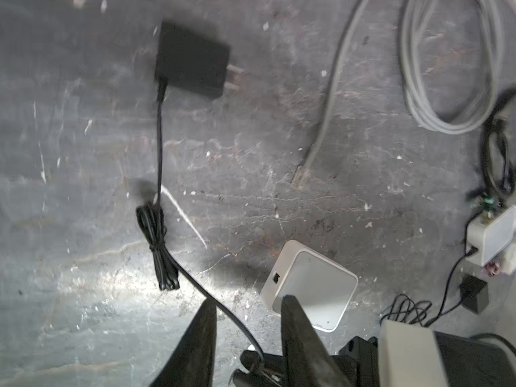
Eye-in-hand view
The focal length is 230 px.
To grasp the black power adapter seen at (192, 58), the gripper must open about five centimetres.
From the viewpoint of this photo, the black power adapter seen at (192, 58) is seventeen centimetres away.
